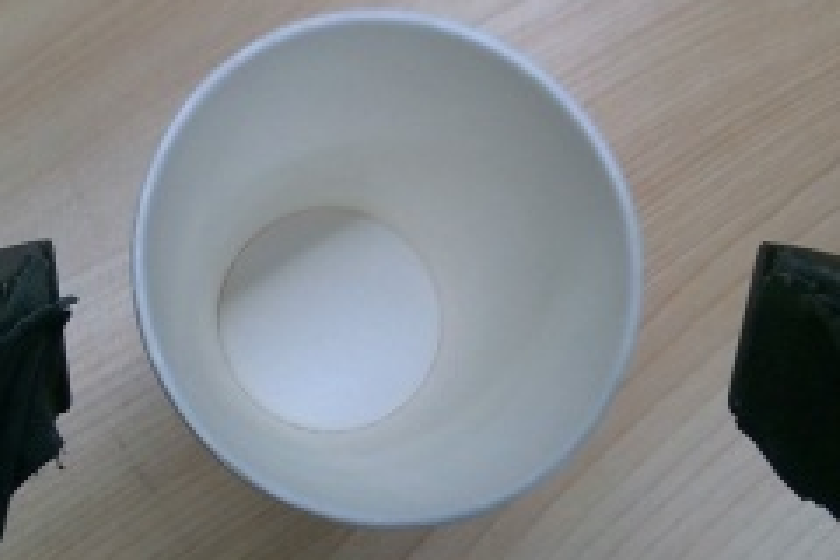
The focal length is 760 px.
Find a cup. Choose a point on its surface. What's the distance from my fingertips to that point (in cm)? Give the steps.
Where the fingertips would meet: at (386, 316), depth: about 11.4 cm
Cup: at (386, 246), depth: about 18.7 cm
Ahead = object depth - fingertip depth = 18.7 - 11.4 = 7.3 cm
Right of the fingertips: about 0.6 cm
Down from the fingertips: about -1.2 cm
Straight-line distance = sqrt(ahead^2 + right^2 + down^2) = sqrt(7.3^2 + 0.6^2 + (-1.2)^2) = 7.4 cm
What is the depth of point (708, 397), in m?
0.189
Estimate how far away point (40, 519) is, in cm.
16.7
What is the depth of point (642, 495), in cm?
18.3
